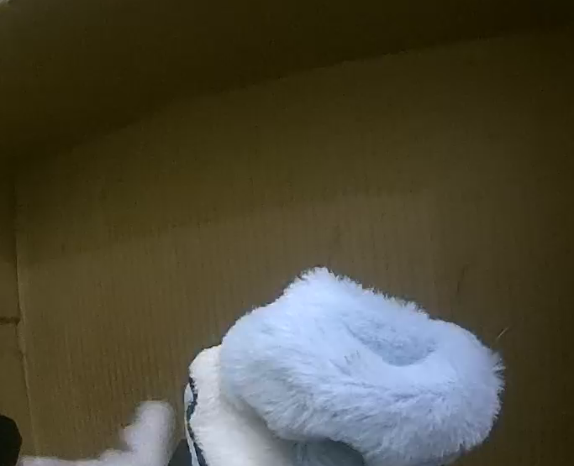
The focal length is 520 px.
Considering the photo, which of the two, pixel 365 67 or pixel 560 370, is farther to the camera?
pixel 365 67

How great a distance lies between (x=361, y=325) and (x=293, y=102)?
4.85 inches

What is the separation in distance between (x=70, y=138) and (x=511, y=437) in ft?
0.736

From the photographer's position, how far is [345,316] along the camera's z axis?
96mm

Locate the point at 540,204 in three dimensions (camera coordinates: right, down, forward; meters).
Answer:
(0.083, -0.012, 0.157)

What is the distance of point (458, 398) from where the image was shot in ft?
0.279

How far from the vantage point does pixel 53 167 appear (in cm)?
24.8

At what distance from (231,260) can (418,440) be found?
5.03 inches

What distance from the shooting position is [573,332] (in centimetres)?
14.7

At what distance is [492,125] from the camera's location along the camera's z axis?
0.167m

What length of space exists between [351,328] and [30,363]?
0.697 ft

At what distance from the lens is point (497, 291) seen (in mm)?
159

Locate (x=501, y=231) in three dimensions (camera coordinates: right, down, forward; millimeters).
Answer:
(71, -2, 162)

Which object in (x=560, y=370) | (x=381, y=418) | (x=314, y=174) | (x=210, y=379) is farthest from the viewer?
(x=314, y=174)

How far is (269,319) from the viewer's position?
0.095 metres

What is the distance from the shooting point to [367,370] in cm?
8.7

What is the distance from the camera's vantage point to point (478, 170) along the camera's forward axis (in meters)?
0.167

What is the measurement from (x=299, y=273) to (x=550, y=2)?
0.427 feet

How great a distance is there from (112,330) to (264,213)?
0.290 feet

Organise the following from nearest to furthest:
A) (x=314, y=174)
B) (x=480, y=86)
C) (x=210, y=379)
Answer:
1. (x=210, y=379)
2. (x=480, y=86)
3. (x=314, y=174)

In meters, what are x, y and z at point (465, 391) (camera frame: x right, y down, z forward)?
(0.032, 0.028, 0.086)

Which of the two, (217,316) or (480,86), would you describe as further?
(217,316)

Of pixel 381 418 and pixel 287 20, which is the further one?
pixel 287 20
